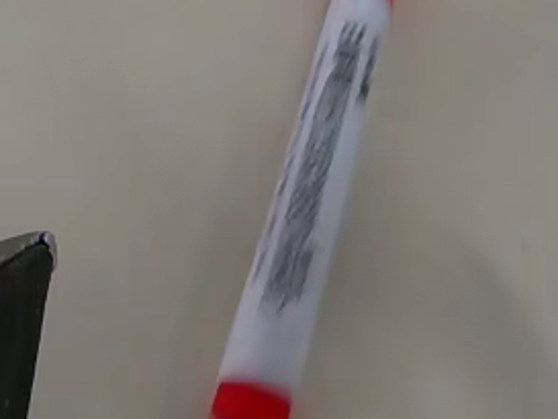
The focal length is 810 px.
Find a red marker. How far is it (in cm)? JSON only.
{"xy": [266, 356], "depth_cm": 14.0}
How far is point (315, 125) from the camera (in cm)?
16.4
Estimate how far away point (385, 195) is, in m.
0.167
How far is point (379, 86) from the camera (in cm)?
17.9
